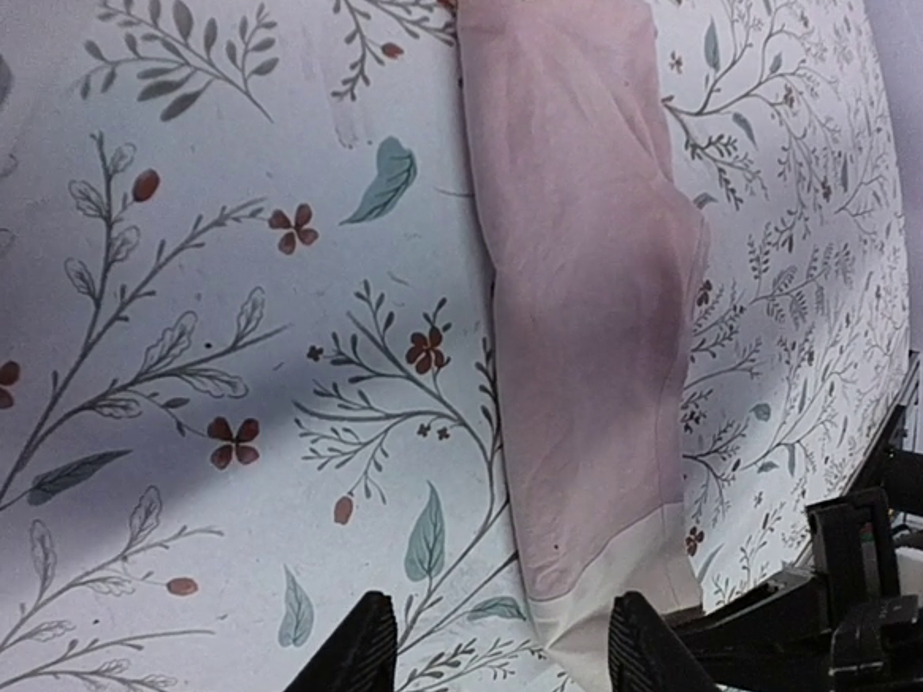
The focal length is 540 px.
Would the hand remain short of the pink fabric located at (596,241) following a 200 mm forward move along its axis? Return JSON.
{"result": false}
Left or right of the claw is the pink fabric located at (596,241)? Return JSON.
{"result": "right"}
